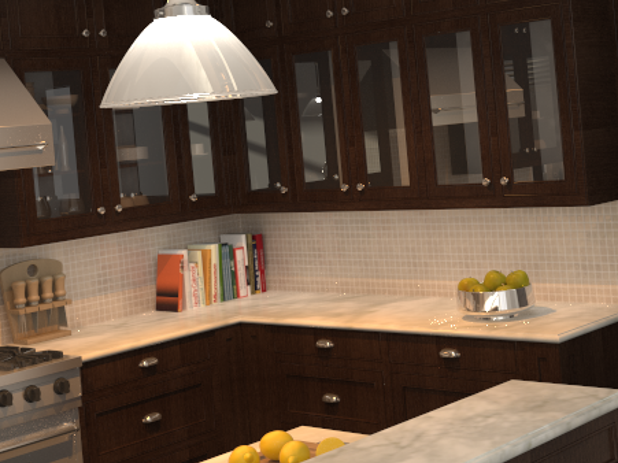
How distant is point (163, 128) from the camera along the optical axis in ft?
18.5

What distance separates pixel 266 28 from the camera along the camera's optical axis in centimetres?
565

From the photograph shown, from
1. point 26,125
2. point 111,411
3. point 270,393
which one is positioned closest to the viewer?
point 26,125

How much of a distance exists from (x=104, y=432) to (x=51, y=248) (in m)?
0.95

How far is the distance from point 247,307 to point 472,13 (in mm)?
1827

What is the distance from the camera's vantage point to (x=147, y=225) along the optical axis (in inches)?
219

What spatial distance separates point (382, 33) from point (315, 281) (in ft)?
4.73

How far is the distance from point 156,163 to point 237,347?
92 centimetres

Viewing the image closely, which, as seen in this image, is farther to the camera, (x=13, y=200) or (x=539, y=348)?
(x=13, y=200)

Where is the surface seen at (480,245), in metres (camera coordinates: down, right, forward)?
(0.06, 0.75, 5.32)

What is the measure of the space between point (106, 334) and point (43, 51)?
1256mm

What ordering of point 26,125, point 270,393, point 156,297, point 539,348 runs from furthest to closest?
1. point 156,297
2. point 270,393
3. point 26,125
4. point 539,348

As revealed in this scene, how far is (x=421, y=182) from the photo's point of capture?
5.12m

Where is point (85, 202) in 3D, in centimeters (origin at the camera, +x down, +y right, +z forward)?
(-13, -97, 533)

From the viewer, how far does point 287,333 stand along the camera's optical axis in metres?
5.36

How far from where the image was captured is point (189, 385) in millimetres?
5353

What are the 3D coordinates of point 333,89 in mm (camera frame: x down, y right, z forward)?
(-638, 111, 5406)

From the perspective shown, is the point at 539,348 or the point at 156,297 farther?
the point at 156,297

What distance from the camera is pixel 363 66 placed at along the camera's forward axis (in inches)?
207

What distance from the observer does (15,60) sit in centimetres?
506

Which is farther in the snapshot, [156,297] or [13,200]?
[156,297]

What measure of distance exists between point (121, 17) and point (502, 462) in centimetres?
362

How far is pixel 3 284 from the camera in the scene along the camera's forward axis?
531 centimetres
